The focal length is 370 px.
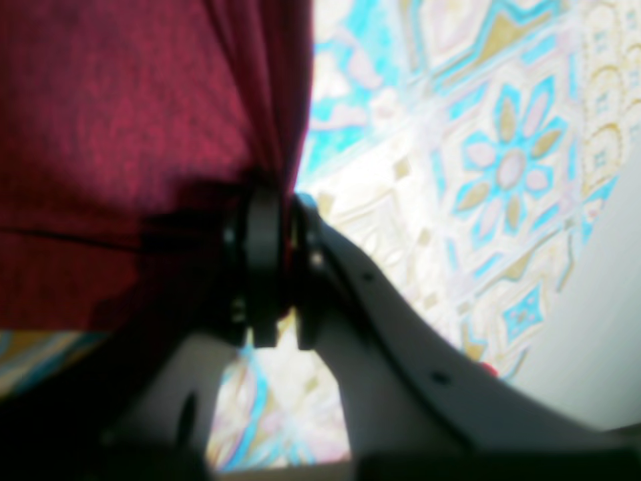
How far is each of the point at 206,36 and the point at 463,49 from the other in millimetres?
91

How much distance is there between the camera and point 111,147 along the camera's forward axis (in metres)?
0.09

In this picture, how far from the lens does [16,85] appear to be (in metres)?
0.07

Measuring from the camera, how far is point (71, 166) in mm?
83

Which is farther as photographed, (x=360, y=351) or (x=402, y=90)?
(x=402, y=90)

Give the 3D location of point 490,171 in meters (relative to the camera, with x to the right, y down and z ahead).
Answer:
(0.071, -0.029, 0.164)

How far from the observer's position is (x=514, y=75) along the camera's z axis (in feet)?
0.50

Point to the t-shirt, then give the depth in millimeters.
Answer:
(51, 167), 81 millimeters

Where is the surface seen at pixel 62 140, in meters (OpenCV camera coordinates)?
(-0.061, -0.024, 0.080)

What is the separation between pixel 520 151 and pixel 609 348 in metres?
0.23

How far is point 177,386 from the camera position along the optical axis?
6.2cm

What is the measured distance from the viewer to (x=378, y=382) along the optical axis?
0.07 meters

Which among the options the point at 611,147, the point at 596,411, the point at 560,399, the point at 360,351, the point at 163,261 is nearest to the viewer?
the point at 360,351

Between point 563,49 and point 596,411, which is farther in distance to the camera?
point 596,411

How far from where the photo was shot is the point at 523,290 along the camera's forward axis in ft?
0.69

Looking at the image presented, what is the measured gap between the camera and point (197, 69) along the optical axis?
0.09m

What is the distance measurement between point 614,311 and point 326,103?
28.5 centimetres

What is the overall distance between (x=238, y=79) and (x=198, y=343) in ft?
0.22
